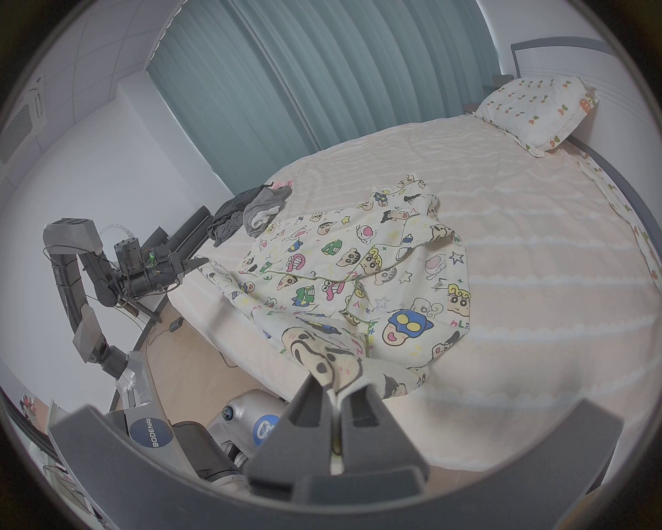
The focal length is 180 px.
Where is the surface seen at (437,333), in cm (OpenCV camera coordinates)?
(12.0, 7.6, 17.5)

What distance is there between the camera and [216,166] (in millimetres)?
2037

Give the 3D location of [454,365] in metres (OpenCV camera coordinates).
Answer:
(0.140, 0.113, 0.160)

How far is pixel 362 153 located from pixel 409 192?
569 millimetres

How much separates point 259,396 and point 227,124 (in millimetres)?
2468

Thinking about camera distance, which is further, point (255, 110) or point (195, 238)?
point (195, 238)

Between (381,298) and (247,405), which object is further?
(247,405)

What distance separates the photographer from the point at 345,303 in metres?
0.273

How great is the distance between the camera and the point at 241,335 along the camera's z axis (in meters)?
0.339

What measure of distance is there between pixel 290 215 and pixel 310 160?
0.828 m

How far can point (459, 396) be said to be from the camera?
13.7 centimetres

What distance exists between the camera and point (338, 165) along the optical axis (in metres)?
0.812

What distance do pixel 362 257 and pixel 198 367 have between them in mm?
1301

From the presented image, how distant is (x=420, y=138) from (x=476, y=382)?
91.2 centimetres

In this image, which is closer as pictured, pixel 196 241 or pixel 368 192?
pixel 368 192

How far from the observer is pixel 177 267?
1.037 ft

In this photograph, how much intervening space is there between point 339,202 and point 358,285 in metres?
0.325

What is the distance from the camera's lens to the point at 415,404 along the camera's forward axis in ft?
0.504

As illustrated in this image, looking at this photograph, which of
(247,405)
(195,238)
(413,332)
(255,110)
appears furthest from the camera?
(195,238)

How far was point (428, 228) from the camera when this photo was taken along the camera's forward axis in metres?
0.265

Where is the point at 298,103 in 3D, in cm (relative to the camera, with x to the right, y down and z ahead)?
(-28.4, -144.2, 124.4)

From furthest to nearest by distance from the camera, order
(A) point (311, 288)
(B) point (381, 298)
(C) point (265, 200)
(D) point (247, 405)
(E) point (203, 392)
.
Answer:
(E) point (203, 392) → (C) point (265, 200) → (D) point (247, 405) → (A) point (311, 288) → (B) point (381, 298)

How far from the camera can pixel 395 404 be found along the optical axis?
0.163 metres
